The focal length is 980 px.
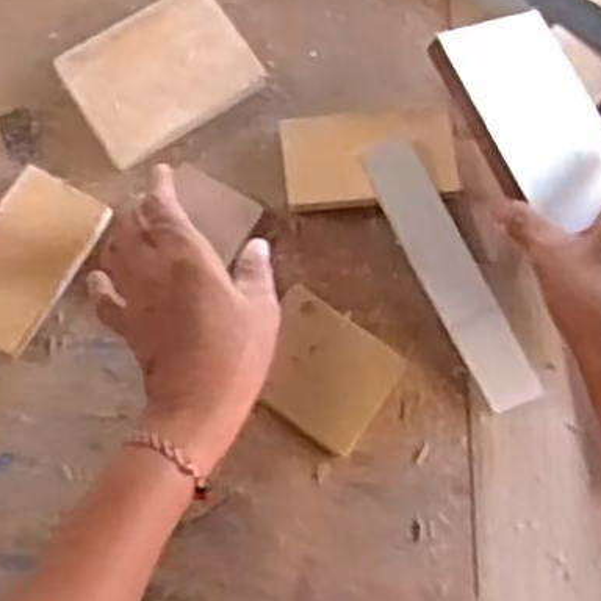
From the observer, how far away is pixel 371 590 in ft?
1.692

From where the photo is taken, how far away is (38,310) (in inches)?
20.75

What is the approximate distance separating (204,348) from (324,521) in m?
0.134

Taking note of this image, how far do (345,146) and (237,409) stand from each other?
0.190 meters

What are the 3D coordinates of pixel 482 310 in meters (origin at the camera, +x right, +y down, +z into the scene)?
(0.097, 0.004, 0.534)

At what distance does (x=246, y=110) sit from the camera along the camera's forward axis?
0.580 metres

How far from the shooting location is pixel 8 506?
0.509m

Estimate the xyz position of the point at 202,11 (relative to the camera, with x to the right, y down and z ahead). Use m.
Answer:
(-0.059, -0.173, 0.569)

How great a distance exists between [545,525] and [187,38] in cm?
33.1

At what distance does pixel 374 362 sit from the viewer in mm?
534

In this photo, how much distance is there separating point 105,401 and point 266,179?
0.506 feet

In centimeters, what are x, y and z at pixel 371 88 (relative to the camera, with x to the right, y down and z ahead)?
(4.3, -13.0, 59.1)

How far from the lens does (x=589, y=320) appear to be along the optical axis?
44.3 cm

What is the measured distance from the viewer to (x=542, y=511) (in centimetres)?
53.0

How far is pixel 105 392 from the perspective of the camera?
527mm

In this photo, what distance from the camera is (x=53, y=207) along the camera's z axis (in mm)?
538
